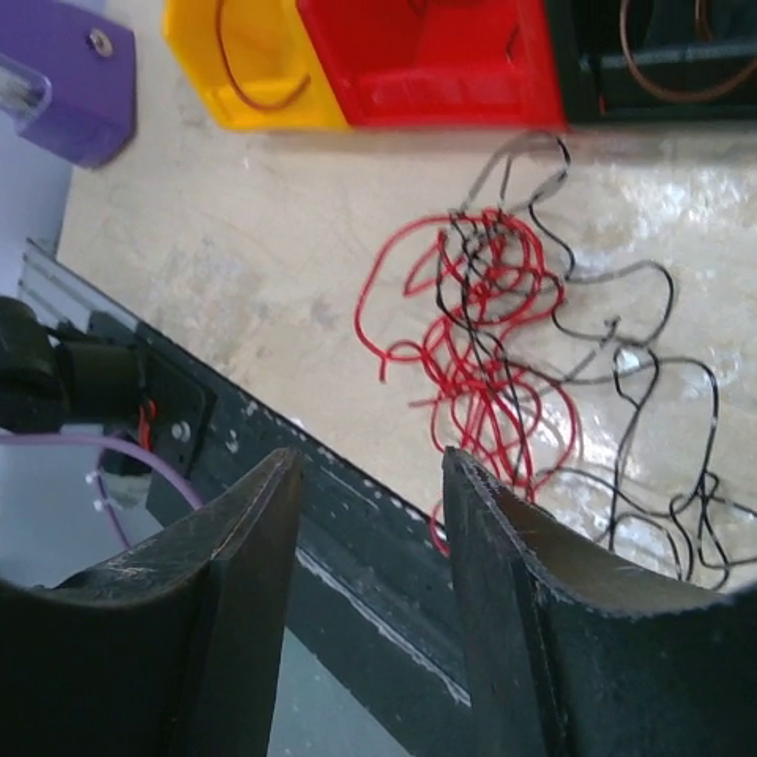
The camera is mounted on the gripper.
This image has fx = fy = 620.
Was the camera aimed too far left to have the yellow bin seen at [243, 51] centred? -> no
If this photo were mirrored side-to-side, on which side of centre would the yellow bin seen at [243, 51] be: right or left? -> right
